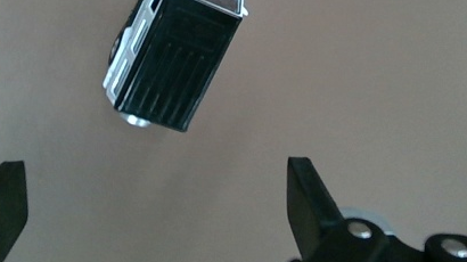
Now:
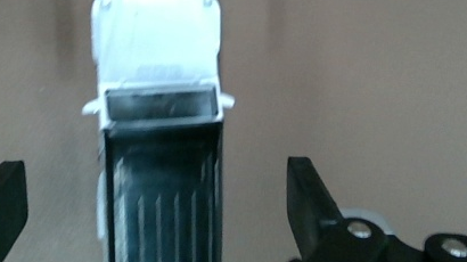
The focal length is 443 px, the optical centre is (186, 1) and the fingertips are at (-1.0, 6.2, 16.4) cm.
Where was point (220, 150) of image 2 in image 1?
[230, 39]
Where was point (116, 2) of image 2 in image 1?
out of view
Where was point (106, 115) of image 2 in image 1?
out of view
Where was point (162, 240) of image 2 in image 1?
[168, 75]
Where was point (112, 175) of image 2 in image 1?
[160, 17]
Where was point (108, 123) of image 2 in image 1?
out of view
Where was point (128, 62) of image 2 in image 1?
out of view
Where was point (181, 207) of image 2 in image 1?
[190, 61]
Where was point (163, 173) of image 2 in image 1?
[191, 34]
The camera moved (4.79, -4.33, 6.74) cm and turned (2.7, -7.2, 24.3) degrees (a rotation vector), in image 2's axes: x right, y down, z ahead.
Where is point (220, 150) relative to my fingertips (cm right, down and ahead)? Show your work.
In image 1: (230, 39)
Lens distortion: small
Corrected for the turn = (230, 39) rotated by (-2.7, 7.2, -24.3) degrees = (302, 27)
Shift in y = 27 - 150 = -123 px
Pixels from centre = 27 - 1 = 26 px
Depth = (focal length * move down - pixels from centre * move ahead) / shift = (443 * (-4.33) - 26 * 6.74) / (-123) = (-1918.19 - 175.24) / (-123) = -2093.43 / (-123) = 17.0 cm
Right of the camera = (x - centre x) * depth / focal length = (220 - 186) * 17.0 / 443 = 1.3 cm
Down from the camera = (y - centre y) * depth / focal length = (150 - 1) * 17.0 / 443 = 5.7 cm
Offset = (right, down, depth) - fingertips = (1.3, 5.7, 17.0) - (-1.0, 6.2, 16.4) = (2.3, -0.5, 0.6) cm
Between the fingers? maybe
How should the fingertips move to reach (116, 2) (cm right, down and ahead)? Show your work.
In image 1: out of view, so can't triangulate
Depth by eye ~ 17.2 cm
Right of the camera = (x - centre x) * depth / focal length = (116 - 186) * 17.2 / 443 = -2.7 cm
Down from the camera = (y - centre y) * depth / focal length = (2 - 1) * 17.2 / 443 = 0.0 cm
Offset = (right, down, depth) - fingertips = (-2.7, 0.0, 17.2) - (-1.0, 6.2, 16.4) = (-1.7, -6.2, 0.8) cm
Between the fingers? no
